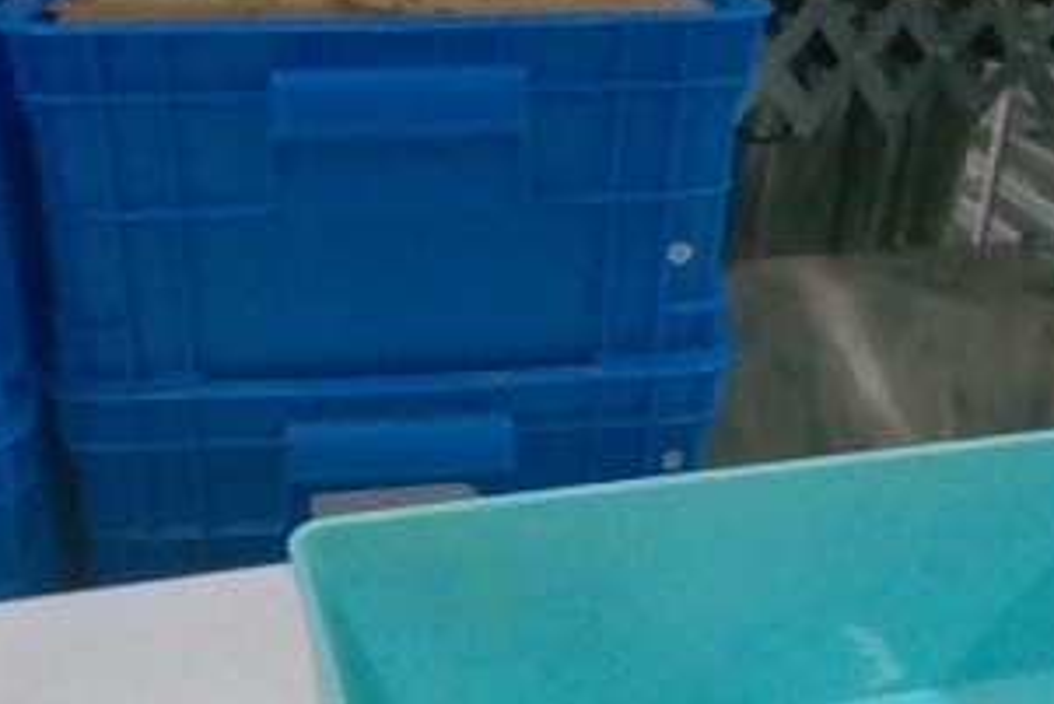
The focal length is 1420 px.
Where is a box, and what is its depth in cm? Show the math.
Pixel: (197, 481)
Edges: (77, 488), (699, 444)
Span in the image = √((699 - 77)² + (488 - 444)²) = 624 px
Actual span ≈ 29.5 cm
Distance = focal length · actual span / span in the image = 1420 · 29.5 / 624 = 67.1 cm
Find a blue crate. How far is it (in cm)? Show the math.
Pixel: (306, 194)
Edges: (39, 190), (732, 116)
Span in the image = √((732 - 39)² + (190 - 116)²) = 697 px
Actual span ≈ 29.6 cm
Distance = focal length · actual span / span in the image = 1420 · 29.6 / 697 = 60.3 cm
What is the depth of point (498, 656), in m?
0.467
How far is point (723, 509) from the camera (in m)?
0.463
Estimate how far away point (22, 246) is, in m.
0.618
